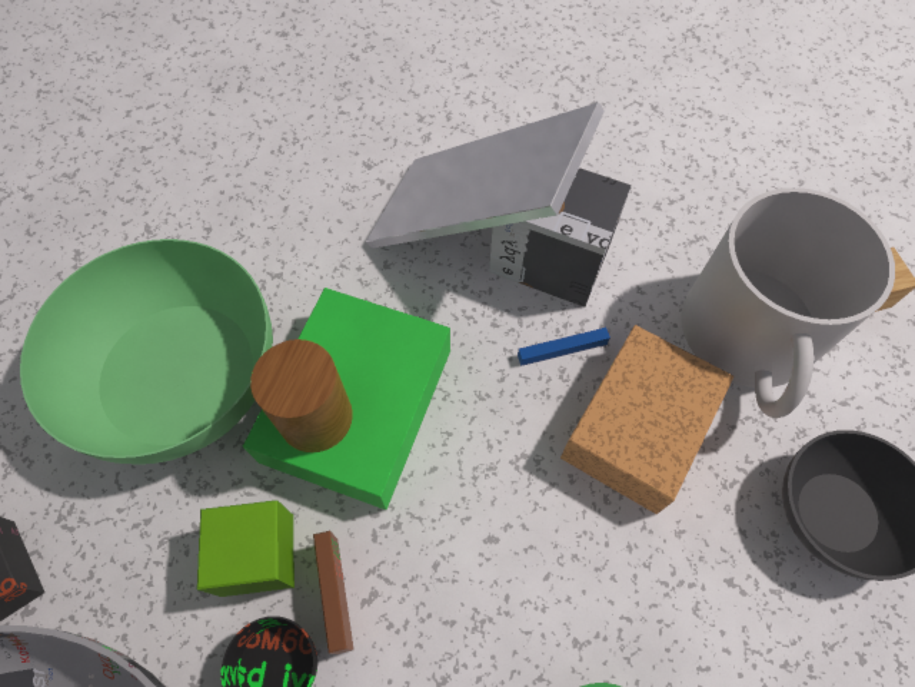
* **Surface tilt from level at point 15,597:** 89 deg
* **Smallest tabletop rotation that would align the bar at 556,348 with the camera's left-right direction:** 15 deg
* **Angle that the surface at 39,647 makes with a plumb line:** 27 deg
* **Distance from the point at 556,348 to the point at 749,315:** 5 inches
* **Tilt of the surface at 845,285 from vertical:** 0 deg
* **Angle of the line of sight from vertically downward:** 26 deg
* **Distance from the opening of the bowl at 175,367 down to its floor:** 2 inches
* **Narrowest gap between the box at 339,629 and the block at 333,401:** 1 inch
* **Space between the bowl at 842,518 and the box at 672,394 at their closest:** 2 inches
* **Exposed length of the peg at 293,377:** 2 inches
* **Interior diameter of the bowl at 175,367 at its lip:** 5 inches
